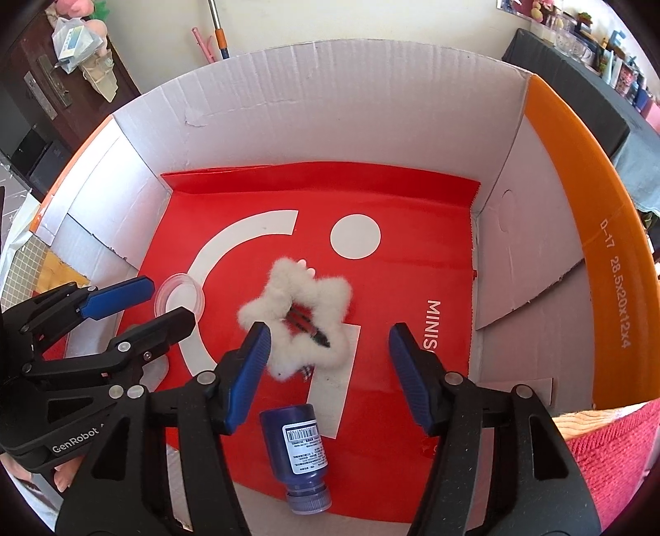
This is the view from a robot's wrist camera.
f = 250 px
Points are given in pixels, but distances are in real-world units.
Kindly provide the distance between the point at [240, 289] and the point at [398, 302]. 9.9 cm.
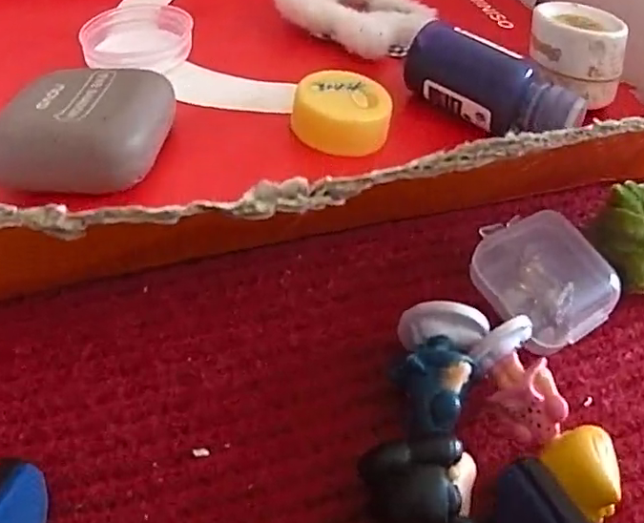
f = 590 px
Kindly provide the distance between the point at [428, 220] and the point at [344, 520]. 8.7 cm.
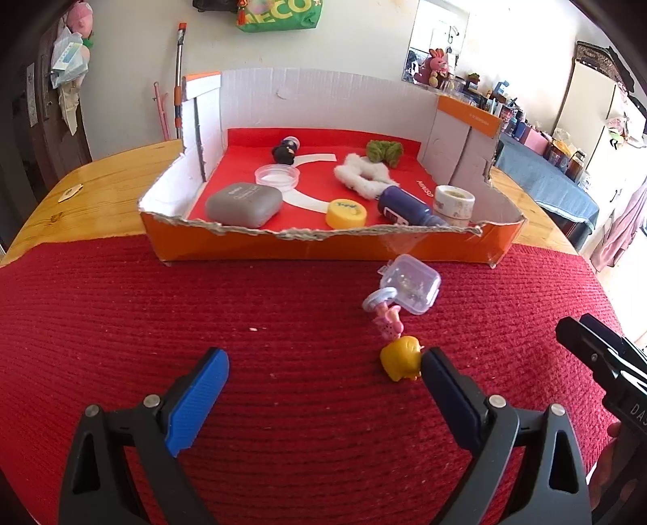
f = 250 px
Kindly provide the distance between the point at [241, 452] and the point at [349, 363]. 6.9 cm.
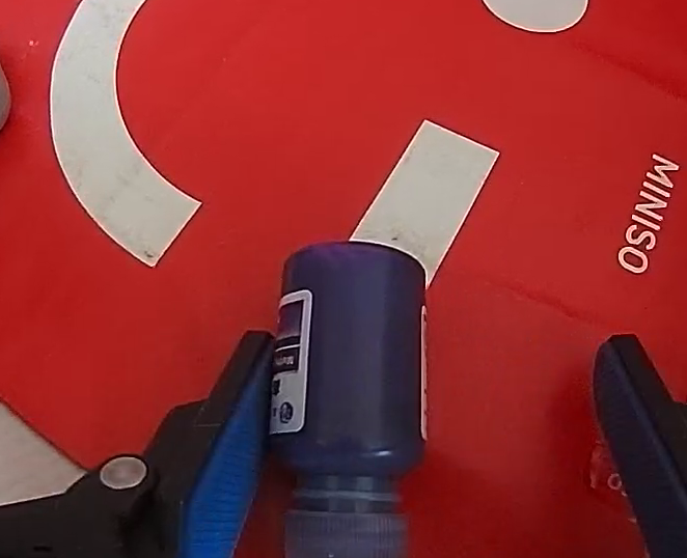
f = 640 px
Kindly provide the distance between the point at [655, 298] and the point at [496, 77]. 7.0 cm.
